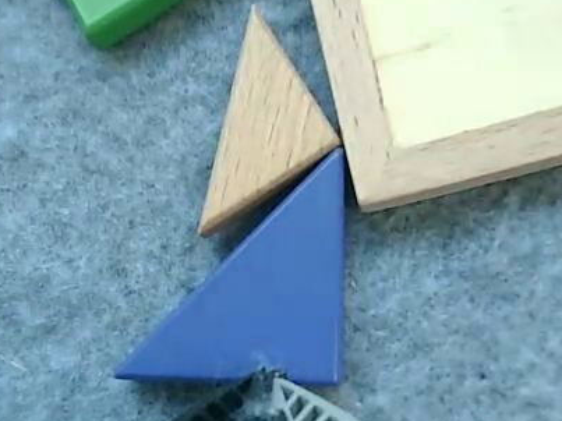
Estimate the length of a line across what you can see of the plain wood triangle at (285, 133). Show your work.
True span ≈ 2.3 cm
Opposite edges: (225, 119), (337, 146)
Span in pixels = √((337 - 225)² + (146 - 119)²) = 115 px
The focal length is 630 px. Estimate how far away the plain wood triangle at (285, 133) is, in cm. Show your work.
Depth = focal length × true span / span in pixels = 630 × 2.3 / 115 = 12.6 cm
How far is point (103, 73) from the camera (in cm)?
14.0
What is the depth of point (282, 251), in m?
0.12
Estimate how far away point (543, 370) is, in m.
0.12
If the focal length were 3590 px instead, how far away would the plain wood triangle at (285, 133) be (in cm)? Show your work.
Depth = focal length × true span / span in pixels = 3590 × 2.3 / 115 = 71.8 cm
